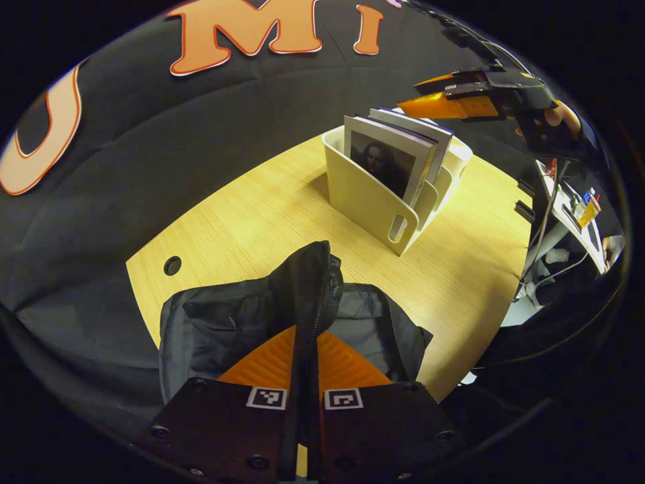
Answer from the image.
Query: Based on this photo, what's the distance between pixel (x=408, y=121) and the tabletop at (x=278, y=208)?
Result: about 0.37 metres
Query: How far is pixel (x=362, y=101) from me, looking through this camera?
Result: about 0.65 metres
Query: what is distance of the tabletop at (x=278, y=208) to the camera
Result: about 0.52 metres
